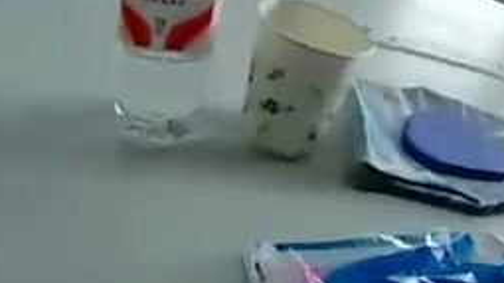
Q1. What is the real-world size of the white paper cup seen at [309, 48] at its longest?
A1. 10 cm

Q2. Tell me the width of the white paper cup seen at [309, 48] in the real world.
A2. 5 cm

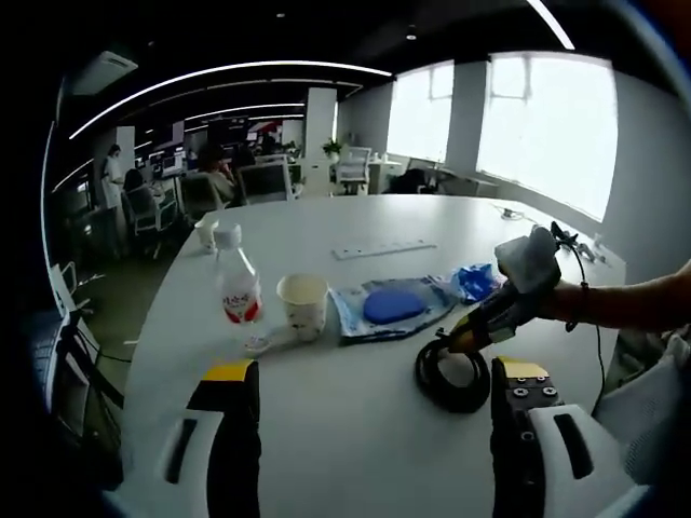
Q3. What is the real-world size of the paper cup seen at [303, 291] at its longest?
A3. 9 cm

